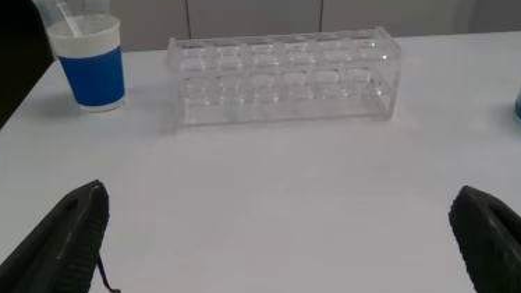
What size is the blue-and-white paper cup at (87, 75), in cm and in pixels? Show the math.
Actual span: about 10.5 cm
Edge pixels: (82, 16), (90, 111)
Span in the image = sqrt((90 - 82)^2 + (111 - 16)^2) = 95 px
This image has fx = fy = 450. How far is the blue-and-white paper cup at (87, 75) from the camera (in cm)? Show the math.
Distance = focal length * actual span / span in the image = 450 * 10.5 / 95 = 49.7 cm
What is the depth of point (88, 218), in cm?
10.5
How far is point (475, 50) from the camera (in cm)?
61.2
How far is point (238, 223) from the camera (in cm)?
36.7
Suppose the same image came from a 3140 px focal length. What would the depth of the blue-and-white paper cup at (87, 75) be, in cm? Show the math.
Distance = focal length * actual span / span in the image = 3140 * 10.5 / 95 = 347.1 cm
